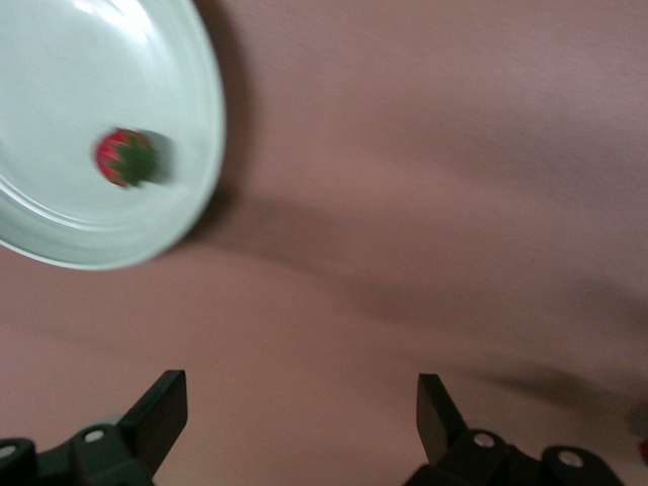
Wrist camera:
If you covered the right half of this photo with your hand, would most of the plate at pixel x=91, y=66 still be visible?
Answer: yes
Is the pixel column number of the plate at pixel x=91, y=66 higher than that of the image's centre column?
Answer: no
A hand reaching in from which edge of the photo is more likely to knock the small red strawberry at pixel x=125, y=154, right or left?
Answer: left
